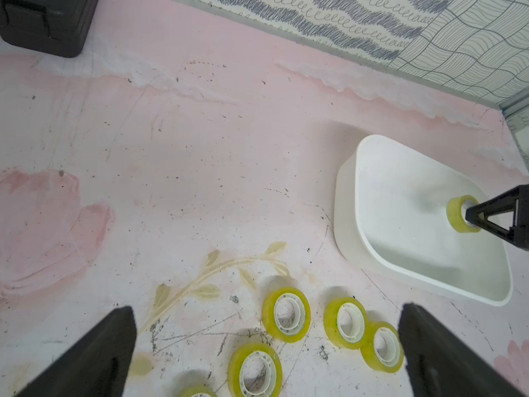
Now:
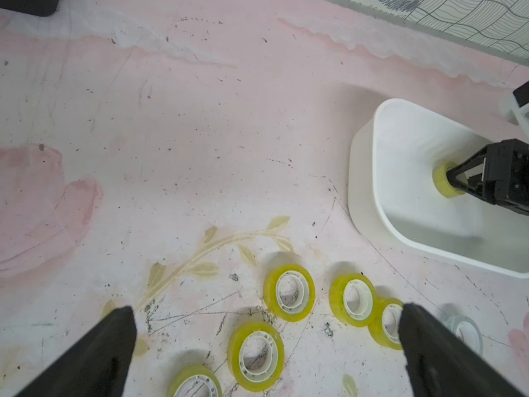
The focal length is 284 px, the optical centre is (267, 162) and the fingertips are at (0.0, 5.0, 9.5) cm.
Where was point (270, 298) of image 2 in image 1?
[269, 319]
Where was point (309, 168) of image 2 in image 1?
[303, 197]
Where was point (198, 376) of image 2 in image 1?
[200, 394]
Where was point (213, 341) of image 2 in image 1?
[214, 362]
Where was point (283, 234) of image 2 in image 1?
[280, 258]
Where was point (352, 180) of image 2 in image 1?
[337, 208]
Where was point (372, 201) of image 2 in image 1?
[356, 229]
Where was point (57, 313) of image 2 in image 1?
[68, 331]
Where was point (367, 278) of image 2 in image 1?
[358, 301]
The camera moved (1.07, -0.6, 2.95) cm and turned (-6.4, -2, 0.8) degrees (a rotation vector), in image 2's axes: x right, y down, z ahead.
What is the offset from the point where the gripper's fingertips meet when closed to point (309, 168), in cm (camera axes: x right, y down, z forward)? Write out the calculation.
In image 1: (303, 197)
Lens distortion: small
Without the rotation = (303, 197) rotated by (6.4, 2, -0.8) degrees = (313, 165)
Disparity in x = 313 - 309 = 4 px, too small to triangulate
Depth by eye ≈ 34.2 cm
Right of the camera = (x - centre x) * depth / focal length = (309 - 267) * 34.2 / 284 = 5.1 cm
Down from the camera = (y - centre y) * depth / focal length = (168 - 162) * 34.2 / 284 = 0.7 cm
Offset = (right, down, depth) - fingertips = (5.1, 0.7, 34.2) - (0.0, 5.0, 9.5) = (5.1, -4.3, 24.7) cm
Would closing now pinch that exact spot? no
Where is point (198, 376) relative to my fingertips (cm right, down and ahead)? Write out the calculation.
In image 1: (200, 394)
Lens distortion: small
Without the rotation = (200, 394) rotated by (6.4, 2, -0.8) degrees = (218, 345)
Disparity in y = 345 - 376 = -31 px
Pixels from centre = 345 - 162 = 183 px
Depth = (focal length * move down - pixels from centre * move ahead) / disparity = (284 * (-0.6) - 183 * 2.95) / (-31) = (-170.4 - 539.85) / (-31) = -710.25 / (-31) = 22.9 cm
Right of the camera ≈ -5.6 cm
Down from the camera ≈ 16.1 cm
Offset = (right, down, depth) - fingertips = (-5.6, 16.1, 22.9) - (0.0, 5.0, 9.5) = (-5.6, 11.1, 13.4) cm
Would closing now pinch that exact spot? no
